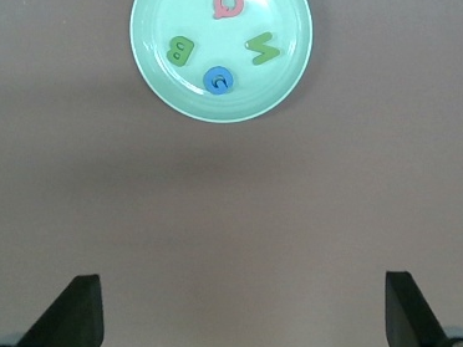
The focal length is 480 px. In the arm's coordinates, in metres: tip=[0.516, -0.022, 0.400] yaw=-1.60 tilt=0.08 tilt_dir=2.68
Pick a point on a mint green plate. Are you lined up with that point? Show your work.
Mint green plate: pixel (220, 16)
Spot straight below the gripper: (273, 96)
Error right in the image ≈ -0.058 m
Error up in the image ≈ 0.088 m
Image right, in the arm's axes = (cos(yaw), sin(yaw)) = (cos(-1.60), sin(-1.60)) = (-0.029, -1.000)
Image up, in the arm's axes = (-sin(yaw), cos(yaw)) = (1.000, -0.029)
Move = error right × image right + error up × image up = -0.058 × (-0.029, -1.000) + 0.088 × (1.000, -0.029) = (0.090, 0.055) m
New position = tip + move = (0.516, -0.022) + (0.090, 0.055) = (0.606, 0.033) m
Distance to move = √(0.090² + 0.055²) = 0.105 m
Lined up (within 0.02 m)? 0.105 ≥ 0.02, so no
